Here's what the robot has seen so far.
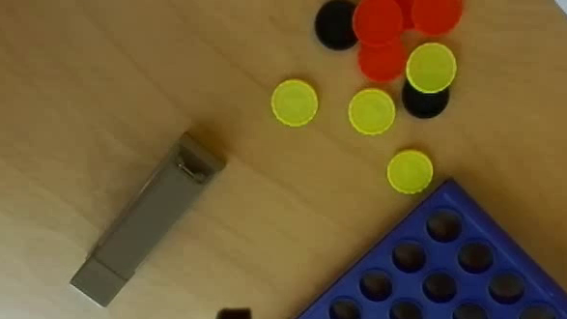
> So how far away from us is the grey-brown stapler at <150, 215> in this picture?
approximately 0.506 m
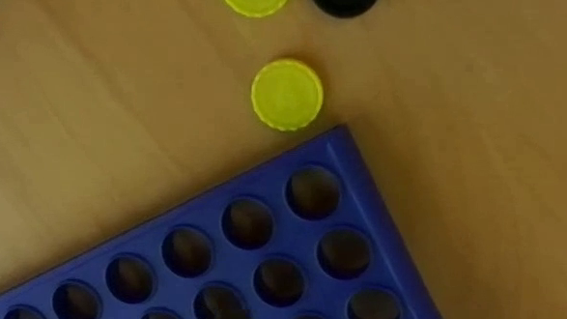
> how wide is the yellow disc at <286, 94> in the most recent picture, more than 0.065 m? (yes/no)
no
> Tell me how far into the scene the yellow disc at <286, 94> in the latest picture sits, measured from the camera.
approximately 0.313 m
